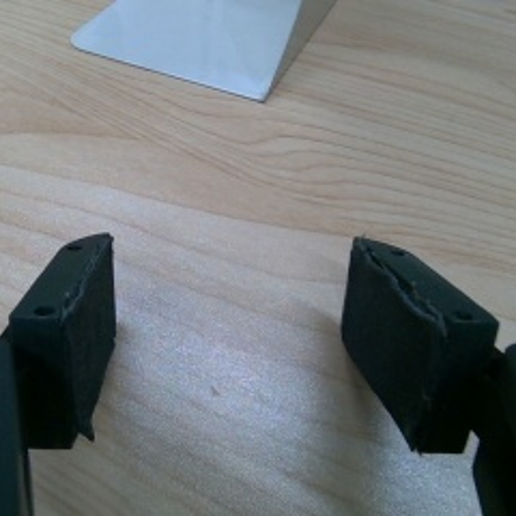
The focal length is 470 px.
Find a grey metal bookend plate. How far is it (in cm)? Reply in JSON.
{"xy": [222, 44], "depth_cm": 18.0}
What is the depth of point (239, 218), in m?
0.129
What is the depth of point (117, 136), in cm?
14.8
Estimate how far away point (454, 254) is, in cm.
12.3
